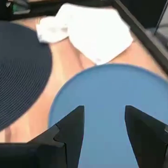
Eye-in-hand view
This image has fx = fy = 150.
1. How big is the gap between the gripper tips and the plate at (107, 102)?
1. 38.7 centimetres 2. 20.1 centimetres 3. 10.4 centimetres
2
